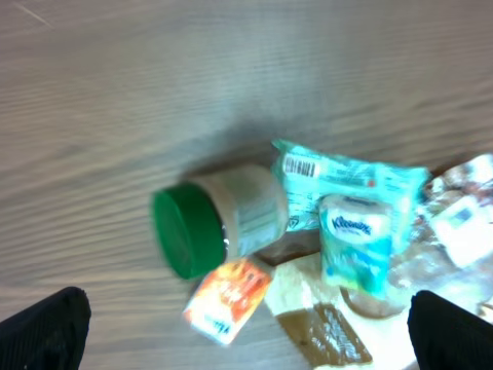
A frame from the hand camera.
the teal packet at [354, 217] lateral offset from jaws: right: 3 in
distance, fingertips to the orange packet at [229, 294]: 8 in
finger-to-jar at [220, 212] gap: 5 in
end effector to the teal packet at [354, 217] axial: 5 in
